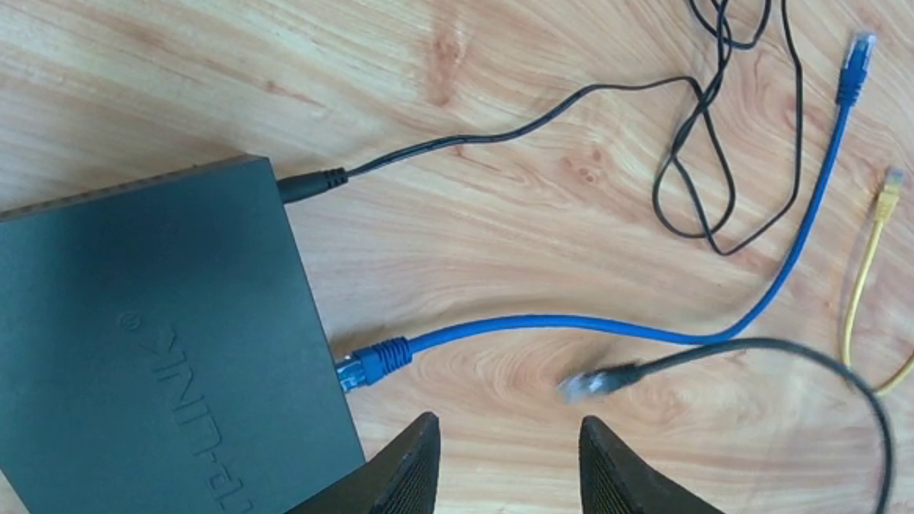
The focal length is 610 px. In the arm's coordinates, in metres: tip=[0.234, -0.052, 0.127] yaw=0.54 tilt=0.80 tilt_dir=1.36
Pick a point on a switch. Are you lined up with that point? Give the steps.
Switch: at (149, 372)
Going straight down, the gripper lands at: (335, 317)
Error right in the image ≈ -0.068 m
Error up in the image ≈ -0.001 m
Image right, in the arm's axes = (cos(yaw), sin(yaw)) = (cos(0.54), sin(0.54)) = (0.858, 0.514)
Image up, in the arm's axes = (-sin(yaw), cos(yaw)) = (-0.514, 0.858)
Move = error right × image right + error up × image up = -0.068 × (0.858, 0.514) + (-0.001) × (-0.514, 0.858) = (-0.058, -0.036) m
New position = tip + move = (0.234, -0.052) + (-0.058, -0.036) = (0.176, -0.088) m
Distance to move = √((-0.058)² + (-0.036)²) = 0.068 m
Lined up (within 0.02 m)? 0.068 ≥ 0.02, so no
